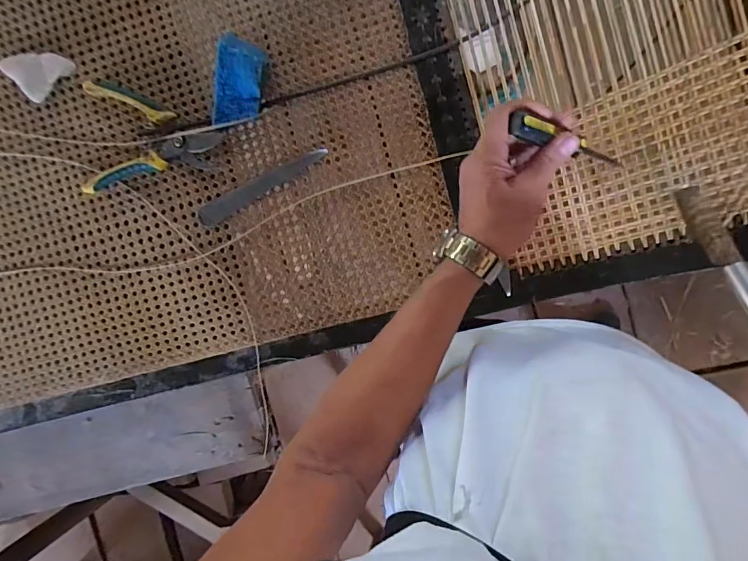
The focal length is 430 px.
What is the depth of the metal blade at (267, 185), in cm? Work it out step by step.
Edge pixels: (199, 222), (324, 148)
Real span parallel to the image plane ≈ 18.9 cm
Span in the image = √((324 - 199)² + (222 - 148)²) = 145 px
Depth = focal length · real span / span in the image = 430 · 18.9 / 145 = 56.0 cm
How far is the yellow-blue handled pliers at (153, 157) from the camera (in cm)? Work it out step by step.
Edge pixels: (80, 188), (223, 133)
Real span parallel to the image plane ≈ 19.5 cm
Span in the image = √((223 - 80)² + (188 - 133)²) = 153 px
Depth = focal length · real span / span in the image = 430 · 19.5 / 153 = 54.8 cm
